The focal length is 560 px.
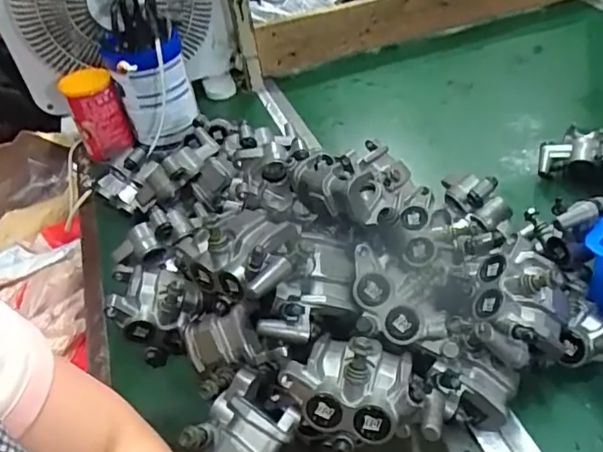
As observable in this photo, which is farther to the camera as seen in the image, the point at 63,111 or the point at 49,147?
the point at 49,147

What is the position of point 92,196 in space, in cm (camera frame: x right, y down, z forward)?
(-26.3, -3.8, 71.4)

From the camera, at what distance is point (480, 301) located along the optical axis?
17.05 inches

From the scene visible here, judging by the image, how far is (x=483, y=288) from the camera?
43.8 centimetres

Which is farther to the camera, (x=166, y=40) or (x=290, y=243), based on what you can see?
(x=166, y=40)

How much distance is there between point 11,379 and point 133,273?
0.250 meters

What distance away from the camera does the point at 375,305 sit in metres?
0.416

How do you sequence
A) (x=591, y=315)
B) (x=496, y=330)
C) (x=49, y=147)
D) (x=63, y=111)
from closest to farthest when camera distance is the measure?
(x=496, y=330)
(x=591, y=315)
(x=63, y=111)
(x=49, y=147)

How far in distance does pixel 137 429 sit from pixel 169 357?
0.183m

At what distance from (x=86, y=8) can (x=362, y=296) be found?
0.582 metres

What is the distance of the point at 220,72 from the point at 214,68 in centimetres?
1.2

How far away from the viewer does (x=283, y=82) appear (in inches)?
38.76

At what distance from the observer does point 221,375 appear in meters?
0.439

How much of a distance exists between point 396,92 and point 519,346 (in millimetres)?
568

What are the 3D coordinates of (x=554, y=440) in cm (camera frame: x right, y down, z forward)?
(19.6, 16.6, 42.3)

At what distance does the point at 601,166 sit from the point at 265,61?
0.578 meters

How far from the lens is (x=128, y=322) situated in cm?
49.5

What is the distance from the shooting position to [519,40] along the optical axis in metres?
0.978

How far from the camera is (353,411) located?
1.209 ft

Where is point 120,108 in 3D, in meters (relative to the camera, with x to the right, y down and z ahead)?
(-0.248, -0.162, 0.774)

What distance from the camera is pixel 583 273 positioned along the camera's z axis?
50.1 cm

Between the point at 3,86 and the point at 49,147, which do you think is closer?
the point at 49,147

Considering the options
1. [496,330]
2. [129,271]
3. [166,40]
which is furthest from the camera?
[166,40]
